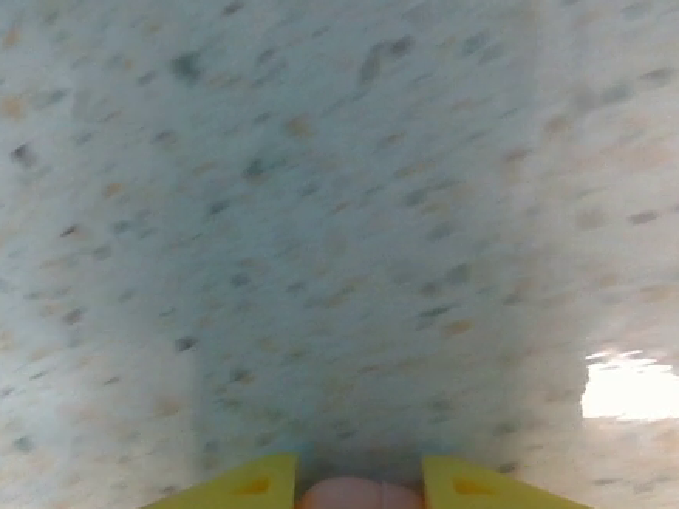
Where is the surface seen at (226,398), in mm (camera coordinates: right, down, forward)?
(-17, 22, 93)

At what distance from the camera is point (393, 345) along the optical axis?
3.45 inches

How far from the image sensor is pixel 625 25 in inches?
2.89

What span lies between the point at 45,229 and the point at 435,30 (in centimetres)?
6.2

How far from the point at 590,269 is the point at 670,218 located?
0.012 metres

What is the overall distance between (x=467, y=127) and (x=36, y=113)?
0.060 meters

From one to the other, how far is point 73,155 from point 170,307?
0.026 metres

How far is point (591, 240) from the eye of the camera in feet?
0.264

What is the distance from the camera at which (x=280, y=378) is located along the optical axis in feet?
0.299

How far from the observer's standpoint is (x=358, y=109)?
80mm

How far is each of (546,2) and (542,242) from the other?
0.030 metres

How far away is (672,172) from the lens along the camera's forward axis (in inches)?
3.03

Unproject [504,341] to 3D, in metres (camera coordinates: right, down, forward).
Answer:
(0.024, 0.012, 0.085)

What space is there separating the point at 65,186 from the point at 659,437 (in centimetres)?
9.3

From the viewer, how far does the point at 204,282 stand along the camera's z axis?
0.089 m

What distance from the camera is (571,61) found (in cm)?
7.5

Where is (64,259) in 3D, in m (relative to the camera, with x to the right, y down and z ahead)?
(-0.041, 0.001, 0.091)

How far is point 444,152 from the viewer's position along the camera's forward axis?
0.080 metres
